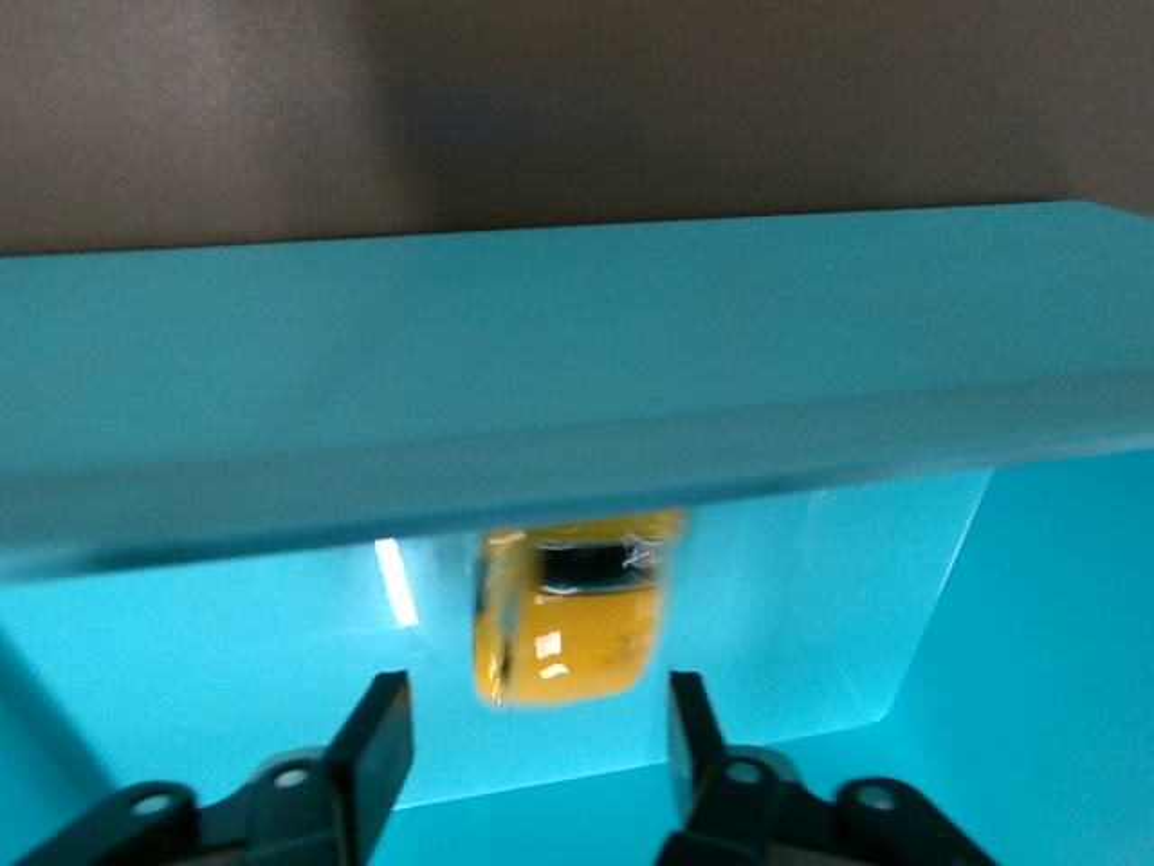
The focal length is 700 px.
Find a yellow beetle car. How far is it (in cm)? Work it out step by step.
Pixel: (561, 612)
Endpoints: (474, 624), (662, 600)
Size in pixels = √((662 - 474)² + (624 - 600)²) = 190 px
True size ≈ 4.9 cm
Depth = focal length × true size / size in pixels = 700 × 4.9 / 190 = 18.1 cm
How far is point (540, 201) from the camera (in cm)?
15.0
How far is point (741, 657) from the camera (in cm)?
25.6
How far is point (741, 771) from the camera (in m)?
0.113
